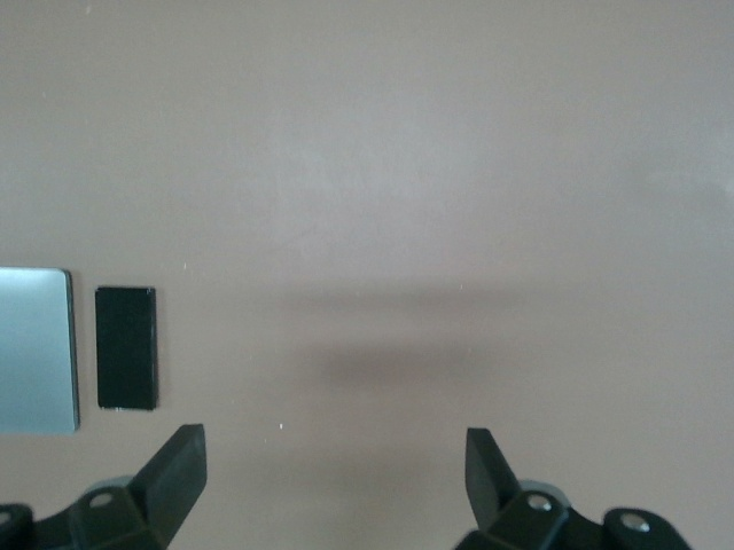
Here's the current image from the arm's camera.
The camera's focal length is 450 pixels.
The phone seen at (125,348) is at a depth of 0.55 m.
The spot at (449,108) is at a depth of 0.52 m.
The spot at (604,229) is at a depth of 0.53 m.
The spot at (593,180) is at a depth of 0.53 m.
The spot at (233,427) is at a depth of 0.57 m.
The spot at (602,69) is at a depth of 0.51 m.
